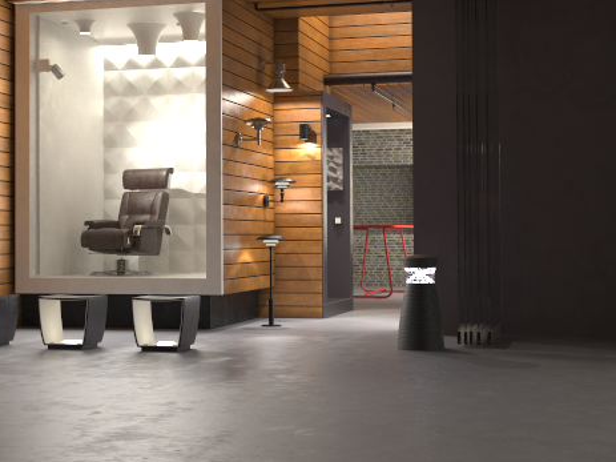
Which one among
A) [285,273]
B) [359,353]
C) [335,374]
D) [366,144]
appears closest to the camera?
[335,374]

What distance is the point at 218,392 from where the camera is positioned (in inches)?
250

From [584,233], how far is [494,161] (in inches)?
44.4

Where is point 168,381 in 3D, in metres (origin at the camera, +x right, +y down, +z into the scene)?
(-0.81, 0.87, 6.83)

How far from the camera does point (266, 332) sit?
406 inches

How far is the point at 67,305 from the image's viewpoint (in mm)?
10962

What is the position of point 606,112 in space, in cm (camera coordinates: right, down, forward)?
(245, -98, 973)

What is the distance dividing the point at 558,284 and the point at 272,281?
268cm

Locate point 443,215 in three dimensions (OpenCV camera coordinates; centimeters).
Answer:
(115, -14, 1006)

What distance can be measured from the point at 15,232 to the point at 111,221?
115 cm

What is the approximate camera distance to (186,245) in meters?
12.2

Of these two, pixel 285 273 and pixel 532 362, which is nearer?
pixel 532 362

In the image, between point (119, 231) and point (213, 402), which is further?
point (119, 231)

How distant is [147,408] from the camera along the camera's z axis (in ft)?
18.9

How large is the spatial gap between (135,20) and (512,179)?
398 cm

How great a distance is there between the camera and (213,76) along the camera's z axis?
10.4m

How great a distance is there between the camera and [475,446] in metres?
4.69

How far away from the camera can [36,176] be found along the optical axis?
10979 mm

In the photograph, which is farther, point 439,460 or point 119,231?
point 119,231

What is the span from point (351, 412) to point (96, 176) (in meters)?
7.24

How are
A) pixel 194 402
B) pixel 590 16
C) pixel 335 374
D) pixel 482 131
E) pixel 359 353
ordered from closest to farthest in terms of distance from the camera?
pixel 194 402 → pixel 335 374 → pixel 359 353 → pixel 482 131 → pixel 590 16

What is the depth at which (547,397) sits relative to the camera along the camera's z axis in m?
6.11

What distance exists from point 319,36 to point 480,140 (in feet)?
14.1
